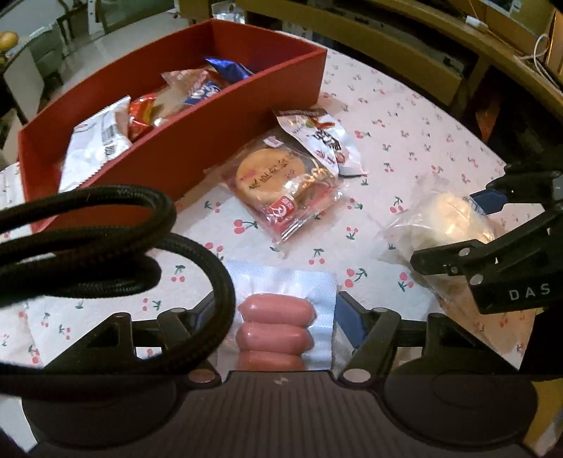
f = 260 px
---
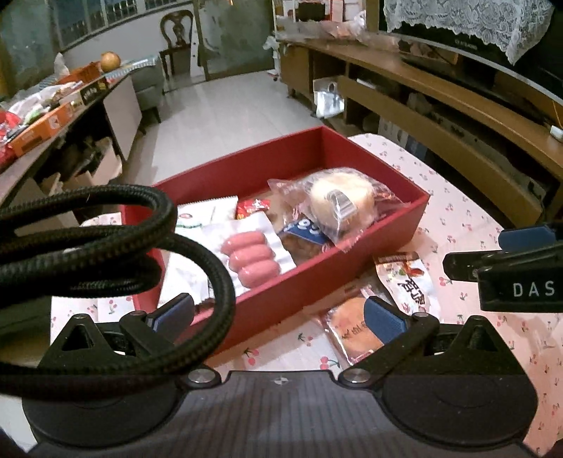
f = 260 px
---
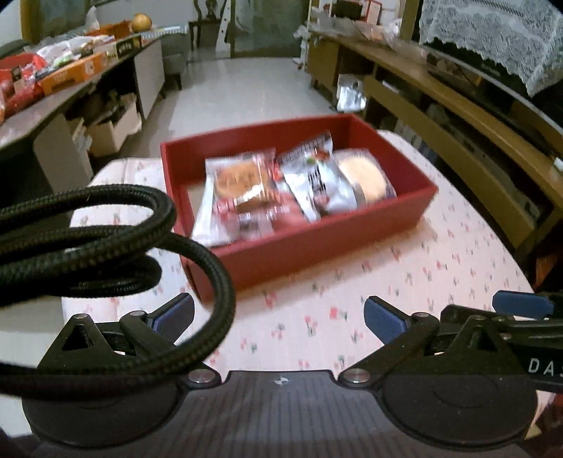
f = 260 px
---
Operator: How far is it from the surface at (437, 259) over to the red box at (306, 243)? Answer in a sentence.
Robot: I'd say 18.5cm.
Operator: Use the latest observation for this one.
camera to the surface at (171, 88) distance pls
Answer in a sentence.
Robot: I'd say 139.3cm.
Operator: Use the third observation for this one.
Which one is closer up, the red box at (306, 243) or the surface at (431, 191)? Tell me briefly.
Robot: The red box at (306, 243).
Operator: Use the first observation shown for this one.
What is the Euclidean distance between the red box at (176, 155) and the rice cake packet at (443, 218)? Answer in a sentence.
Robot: It comes to 18.1cm.
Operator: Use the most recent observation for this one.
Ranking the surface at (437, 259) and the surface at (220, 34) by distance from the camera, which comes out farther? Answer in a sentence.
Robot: That would be the surface at (220, 34).
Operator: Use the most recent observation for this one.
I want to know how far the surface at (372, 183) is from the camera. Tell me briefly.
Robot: Roughly 26.3cm from the viewpoint.
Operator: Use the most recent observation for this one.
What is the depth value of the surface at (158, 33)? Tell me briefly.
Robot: Roughly 101.9cm.
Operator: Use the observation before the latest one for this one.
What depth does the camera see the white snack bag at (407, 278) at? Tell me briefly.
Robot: Maybe 23.4cm.
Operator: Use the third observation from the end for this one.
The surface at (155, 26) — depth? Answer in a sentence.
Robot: Its depth is about 125.4cm.
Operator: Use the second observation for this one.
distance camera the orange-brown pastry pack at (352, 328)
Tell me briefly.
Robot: Around 20.0cm.
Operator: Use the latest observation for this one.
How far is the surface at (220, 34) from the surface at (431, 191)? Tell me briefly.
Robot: Somewhere around 300.9cm.
